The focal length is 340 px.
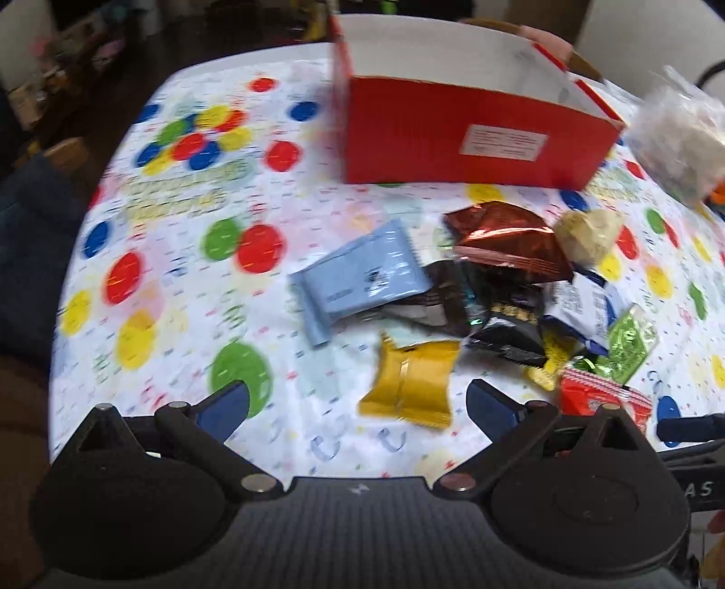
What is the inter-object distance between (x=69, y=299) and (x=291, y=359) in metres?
0.23

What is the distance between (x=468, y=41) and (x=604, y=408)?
0.46 meters

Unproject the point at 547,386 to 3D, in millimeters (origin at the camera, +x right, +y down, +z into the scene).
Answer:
(131, 59, 204)

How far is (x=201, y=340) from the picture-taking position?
22.1 centimetres

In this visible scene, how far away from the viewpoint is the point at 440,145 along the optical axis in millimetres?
260

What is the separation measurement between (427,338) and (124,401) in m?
0.23

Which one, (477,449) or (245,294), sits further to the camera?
(245,294)

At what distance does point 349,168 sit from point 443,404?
0.20 m

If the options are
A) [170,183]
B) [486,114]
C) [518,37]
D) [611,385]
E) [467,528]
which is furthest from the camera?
[518,37]

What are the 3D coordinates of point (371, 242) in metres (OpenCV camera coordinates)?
(0.009, -0.041, 0.231)

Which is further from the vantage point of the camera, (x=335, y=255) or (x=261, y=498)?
(x=335, y=255)

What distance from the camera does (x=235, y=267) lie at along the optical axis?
0.25m

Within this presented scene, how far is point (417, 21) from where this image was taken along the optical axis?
31.0cm

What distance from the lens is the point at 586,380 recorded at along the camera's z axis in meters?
0.19

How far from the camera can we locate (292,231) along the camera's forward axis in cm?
26.7

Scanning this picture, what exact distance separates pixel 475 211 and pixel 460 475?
0.729ft

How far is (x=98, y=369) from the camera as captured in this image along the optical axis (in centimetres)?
20.4

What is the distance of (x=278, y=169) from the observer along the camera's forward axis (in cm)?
30.3

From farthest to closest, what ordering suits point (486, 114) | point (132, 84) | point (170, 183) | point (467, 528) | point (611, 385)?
point (132, 84), point (170, 183), point (486, 114), point (611, 385), point (467, 528)

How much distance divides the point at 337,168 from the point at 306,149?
0.04m

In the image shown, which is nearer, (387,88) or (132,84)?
(387,88)

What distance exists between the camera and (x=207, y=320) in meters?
0.23

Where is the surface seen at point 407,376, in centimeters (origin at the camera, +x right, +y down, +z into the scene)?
(2.8, 4.4, 19.5)
